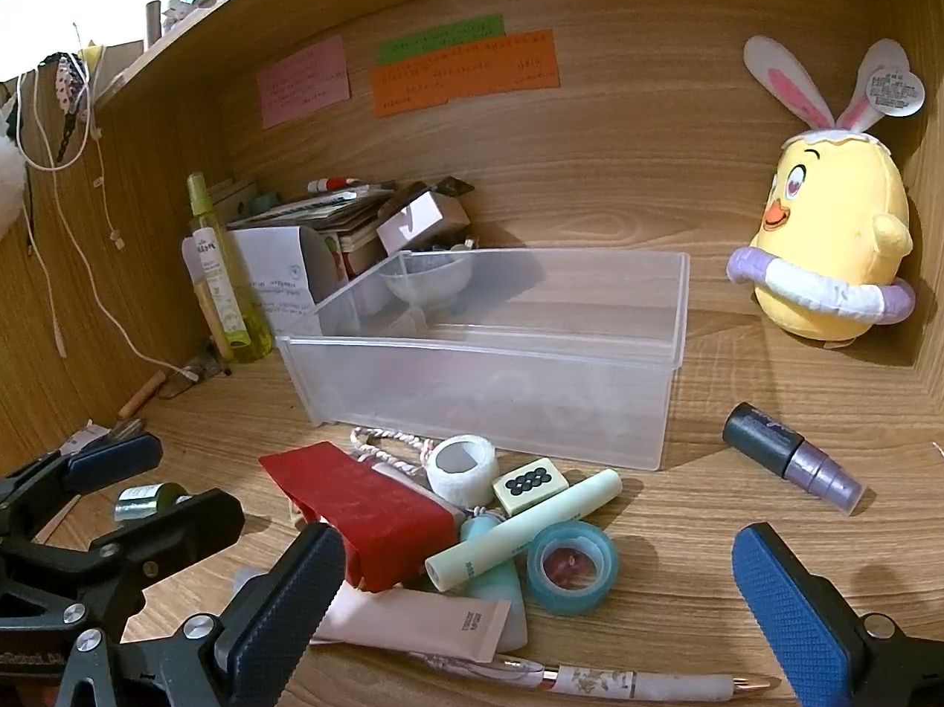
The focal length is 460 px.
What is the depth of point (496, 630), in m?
0.161
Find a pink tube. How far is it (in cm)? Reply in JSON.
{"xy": [419, 624], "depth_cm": 16.4}
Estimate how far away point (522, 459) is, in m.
0.272
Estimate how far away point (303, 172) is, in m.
0.479
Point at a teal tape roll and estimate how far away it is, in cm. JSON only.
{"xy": [572, 565], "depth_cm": 19.4}
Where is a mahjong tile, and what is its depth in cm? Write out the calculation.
Position in the image: (531, 482)
Edge pixels: (498, 500), (558, 470)
Span in pixels = √((558 − 498)² + (500 − 470)²) = 67 px
Actual span ≈ 3.5 cm
Depth = focal length × actual span ÷ span in pixels = 460 × 3.5 ÷ 67 = 24.0 cm
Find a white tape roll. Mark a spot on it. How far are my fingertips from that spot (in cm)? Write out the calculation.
Where the fingertips would meet: at (541, 525), depth ≈ 12.9 cm
White tape roll: at (460, 463), depth ≈ 25.0 cm
Forward = object depth − fingertip depth = 25.0 − 12.9 = 12.1 cm
Right of the fingertips ≈ -4.4 cm
Down from the fingertips ≈ -0.1 cm
Total distance = √(forward² + right² + down²) = √(12.1² + (-4.4)² + (-0.1)²) = 12.9 cm
